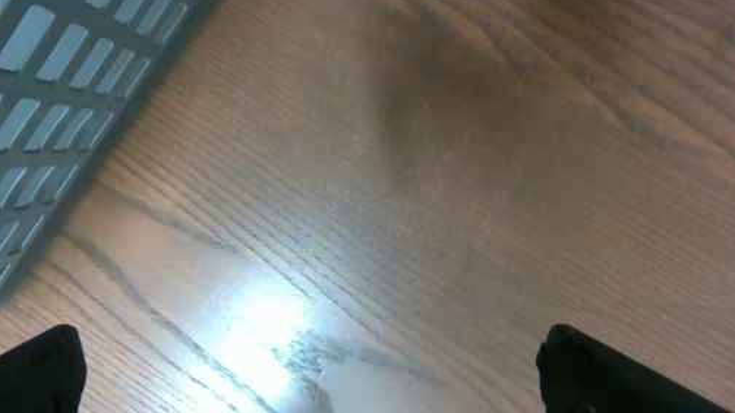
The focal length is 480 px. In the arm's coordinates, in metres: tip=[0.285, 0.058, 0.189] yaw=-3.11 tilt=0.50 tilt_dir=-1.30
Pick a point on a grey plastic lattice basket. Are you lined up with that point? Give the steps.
Grey plastic lattice basket: pixel (15, 24)
Going straight down, the gripper lands at: (346, 250)
Offset right in the picture ~ -0.106 m
Offset up in the picture ~ 0.090 m
Picture right, in the arm's axes = (cos(yaw), sin(yaw)) = (cos(-3.11), sin(-3.11)) = (-1.000, -0.032)
Picture up, in the arm's axes = (-sin(yaw), cos(yaw)) = (0.032, -1.000)
Move = offset right * picture right + offset up * picture up = -0.106 * (-1.000, -0.032) + 0.090 * (0.032, -1.000) = (0.109, -0.087) m
Target = tip + move = (0.285, 0.058) + (0.109, -0.087) = (0.394, -0.029) m
Distance to move = sqrt(0.109**2 + (-0.087)**2) = 0.139 m
Lined up (within 0.02 m)? 0.139 >= 0.02, so no
